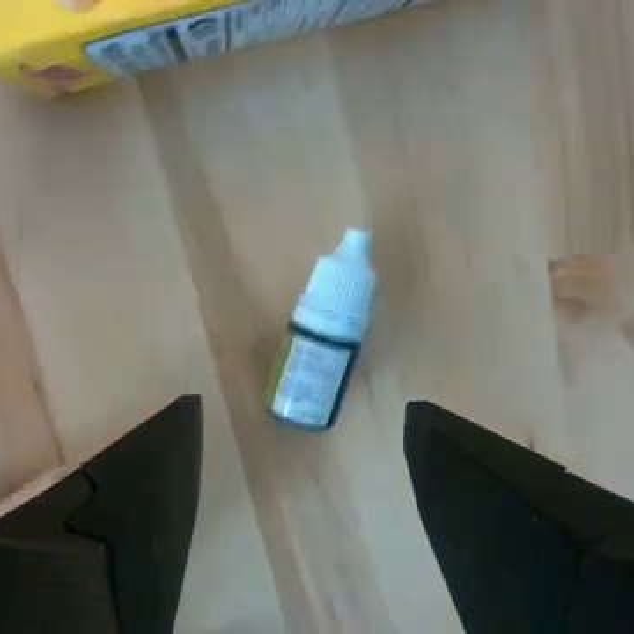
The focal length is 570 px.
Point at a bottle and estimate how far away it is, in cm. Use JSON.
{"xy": [328, 324], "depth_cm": 13.3}
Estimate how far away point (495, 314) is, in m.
0.149
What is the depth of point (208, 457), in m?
0.156
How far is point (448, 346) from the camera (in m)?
0.151
